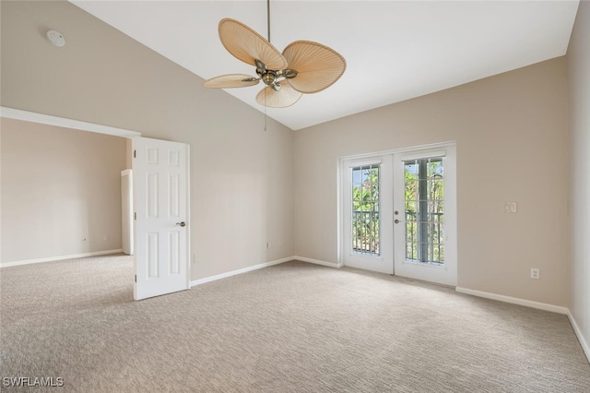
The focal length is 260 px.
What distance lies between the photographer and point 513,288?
125 inches

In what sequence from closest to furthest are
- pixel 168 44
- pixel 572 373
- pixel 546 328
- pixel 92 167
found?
pixel 572 373 → pixel 546 328 → pixel 168 44 → pixel 92 167

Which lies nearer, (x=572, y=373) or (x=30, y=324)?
(x=572, y=373)

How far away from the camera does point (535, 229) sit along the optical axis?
3010 mm

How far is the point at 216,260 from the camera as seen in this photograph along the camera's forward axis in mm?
4277

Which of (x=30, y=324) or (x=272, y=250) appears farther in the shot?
(x=272, y=250)

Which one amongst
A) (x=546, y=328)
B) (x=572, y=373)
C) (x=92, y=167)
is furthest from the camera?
(x=92, y=167)

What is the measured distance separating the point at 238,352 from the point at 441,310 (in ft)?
7.60

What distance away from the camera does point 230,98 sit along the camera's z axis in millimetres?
4512

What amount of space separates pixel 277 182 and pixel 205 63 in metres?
2.49

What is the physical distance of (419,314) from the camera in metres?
2.90

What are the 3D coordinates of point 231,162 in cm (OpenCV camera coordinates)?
(-111, -59, 454)

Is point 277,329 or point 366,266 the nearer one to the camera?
point 277,329

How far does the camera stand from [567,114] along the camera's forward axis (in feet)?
9.23

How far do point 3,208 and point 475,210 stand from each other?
332 inches

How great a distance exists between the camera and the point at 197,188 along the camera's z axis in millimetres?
4051

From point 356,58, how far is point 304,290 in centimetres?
316

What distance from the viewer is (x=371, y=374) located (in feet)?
6.24

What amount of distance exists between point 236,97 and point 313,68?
3.08m

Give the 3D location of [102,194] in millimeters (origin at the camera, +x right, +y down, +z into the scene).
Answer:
(-4867, -58, 6535)

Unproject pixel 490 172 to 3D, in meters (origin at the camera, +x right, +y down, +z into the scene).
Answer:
(2.51, -0.30, 3.31)

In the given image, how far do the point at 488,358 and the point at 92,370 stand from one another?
3099mm

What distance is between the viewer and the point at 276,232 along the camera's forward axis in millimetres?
5340
